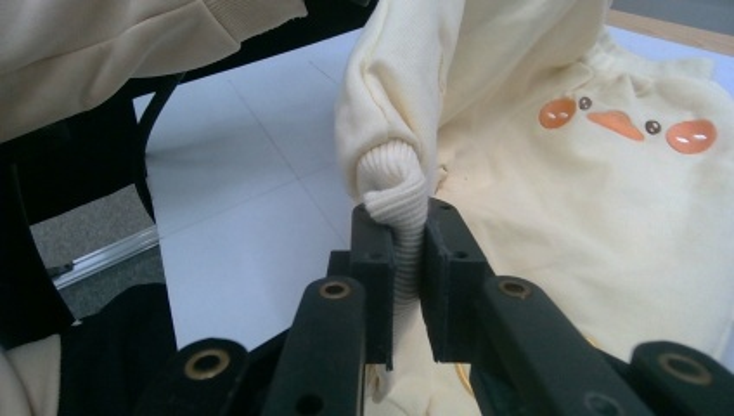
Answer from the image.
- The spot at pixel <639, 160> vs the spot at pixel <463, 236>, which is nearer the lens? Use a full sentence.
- When the spot at pixel <639, 160> and the spot at pixel <463, 236> are compared by distance to the camera, the closer is the spot at pixel <463, 236>.
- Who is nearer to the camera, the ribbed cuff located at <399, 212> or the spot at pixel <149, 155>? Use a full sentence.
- For the ribbed cuff located at <399, 212> versus the spot at pixel <149, 155>, closer to the camera is the ribbed cuff located at <399, 212>.
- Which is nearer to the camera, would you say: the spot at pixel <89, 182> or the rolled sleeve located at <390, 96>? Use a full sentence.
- Of the spot at pixel <89, 182> and the rolled sleeve located at <390, 96>, the shallower in depth is the rolled sleeve located at <390, 96>.
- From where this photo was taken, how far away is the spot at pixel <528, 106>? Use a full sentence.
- The distance between the lens and the spot at pixel <528, 106> is 28.5 centimetres.
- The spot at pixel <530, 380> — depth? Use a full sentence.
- Along the camera's viewing axis, the spot at pixel <530, 380> is 5.1 centimetres out.
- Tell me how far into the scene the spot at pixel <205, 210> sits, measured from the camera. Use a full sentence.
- The z-distance from the camera to the spot at pixel <205, 210> is 28.1 centimetres.
